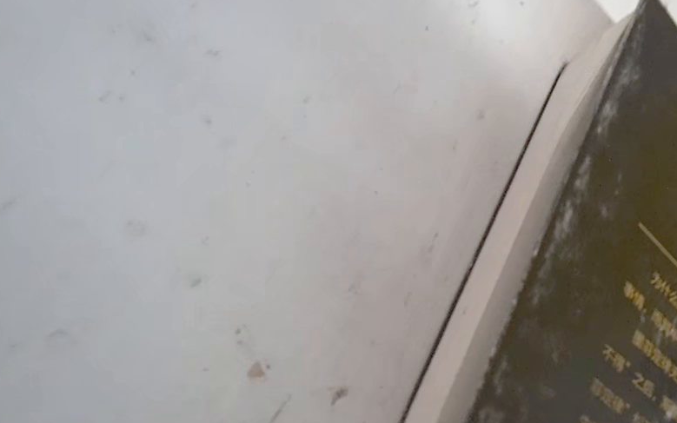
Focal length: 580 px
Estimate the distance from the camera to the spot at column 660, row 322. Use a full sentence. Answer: In camera coordinates, the spot at column 660, row 322 has a depth of 11.3 centimetres.
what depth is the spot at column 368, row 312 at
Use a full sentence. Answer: The camera's distance to the spot at column 368, row 312 comes out to 12.4 centimetres.
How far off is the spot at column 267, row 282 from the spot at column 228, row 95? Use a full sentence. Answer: The 3D distance between the spot at column 228, row 95 and the spot at column 267, row 282 comes to 3.6 centimetres.
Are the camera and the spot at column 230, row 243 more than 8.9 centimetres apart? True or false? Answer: True.
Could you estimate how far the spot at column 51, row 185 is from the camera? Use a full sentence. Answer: From the look of it, the spot at column 51, row 185 is 11.8 centimetres from the camera.
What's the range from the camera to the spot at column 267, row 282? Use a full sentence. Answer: The estimated depth of the spot at column 267, row 282 from the camera is 12.1 centimetres.
